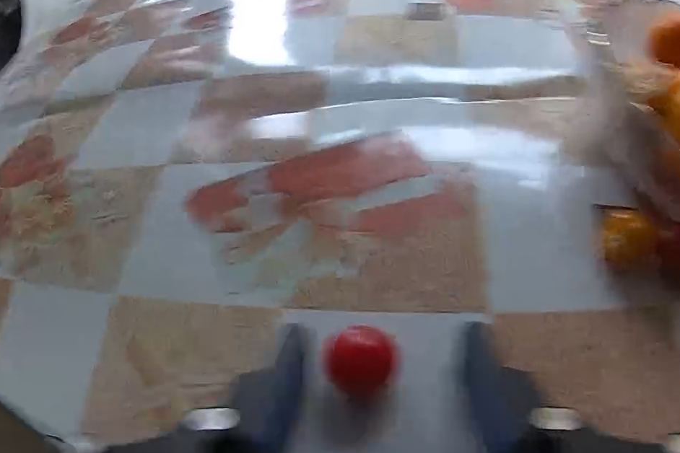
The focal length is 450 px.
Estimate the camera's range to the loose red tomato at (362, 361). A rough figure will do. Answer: The loose red tomato at (362, 361) sits about 11 centimetres away.
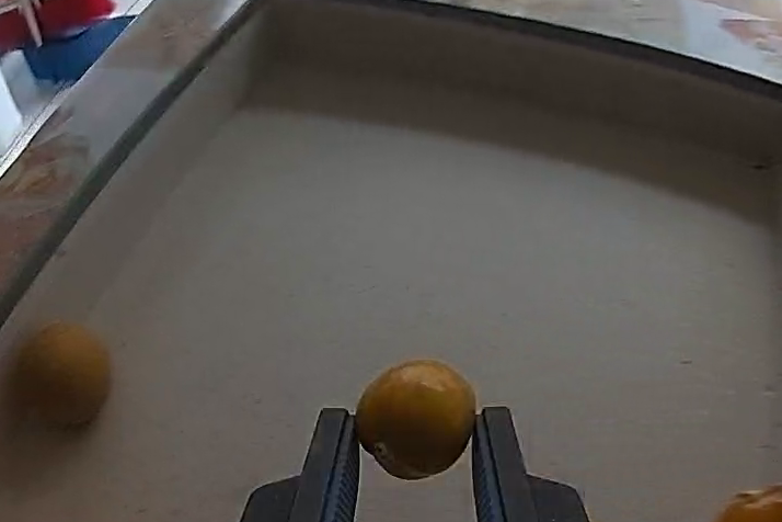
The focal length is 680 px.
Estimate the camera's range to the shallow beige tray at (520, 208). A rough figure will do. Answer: The shallow beige tray at (520, 208) sits about 22 centimetres away.
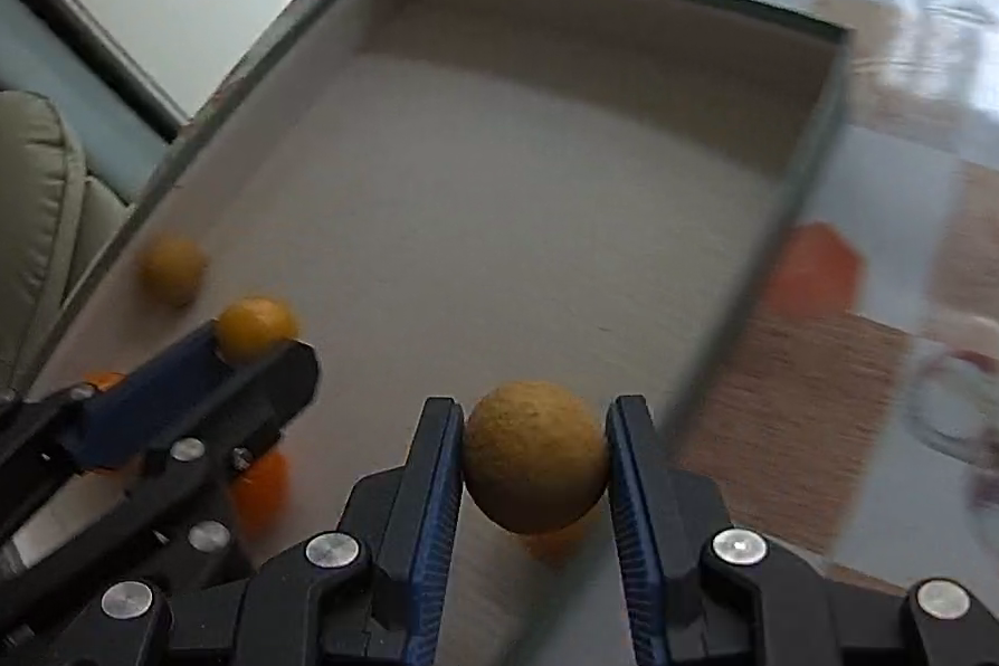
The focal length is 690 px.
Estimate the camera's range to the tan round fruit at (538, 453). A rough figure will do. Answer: The tan round fruit at (538, 453) sits about 11 centimetres away.
